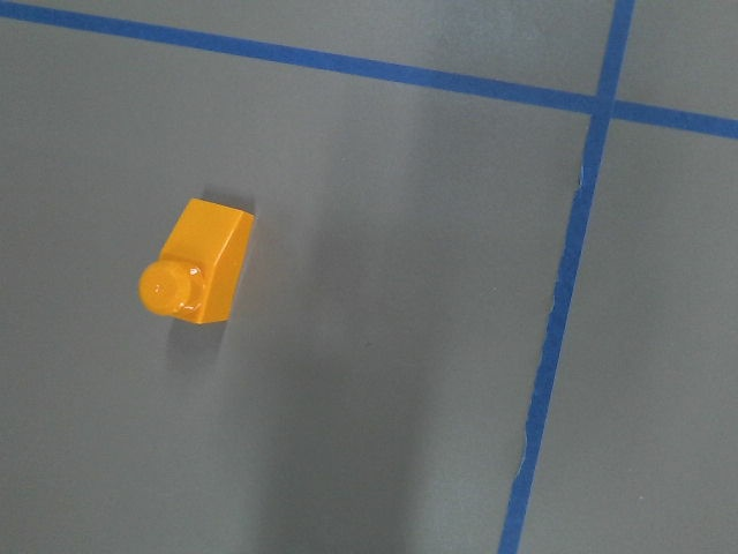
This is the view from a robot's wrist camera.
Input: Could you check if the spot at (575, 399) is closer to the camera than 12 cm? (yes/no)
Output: No
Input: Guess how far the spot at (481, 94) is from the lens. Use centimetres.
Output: 29.5 cm
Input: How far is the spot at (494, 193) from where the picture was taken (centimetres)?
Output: 29.3 cm
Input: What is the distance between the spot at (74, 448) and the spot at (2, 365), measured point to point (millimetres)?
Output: 68 mm
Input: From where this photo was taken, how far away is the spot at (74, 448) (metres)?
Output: 0.317 m
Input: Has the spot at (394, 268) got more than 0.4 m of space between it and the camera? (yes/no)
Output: No
